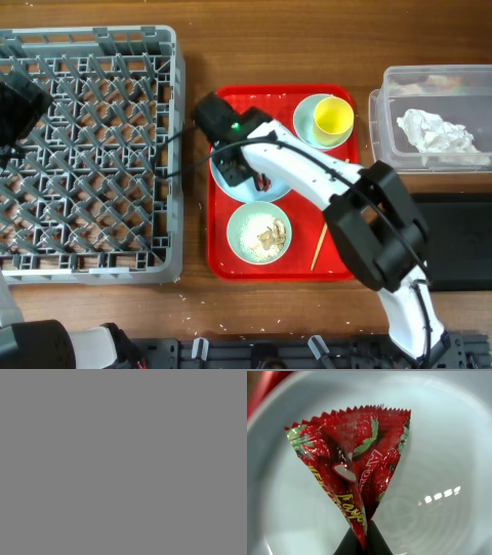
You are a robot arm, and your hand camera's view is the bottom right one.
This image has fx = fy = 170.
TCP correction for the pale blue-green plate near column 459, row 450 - 6.2 cm to the right and 3.5 cm up
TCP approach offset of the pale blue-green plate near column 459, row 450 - 3.1 cm
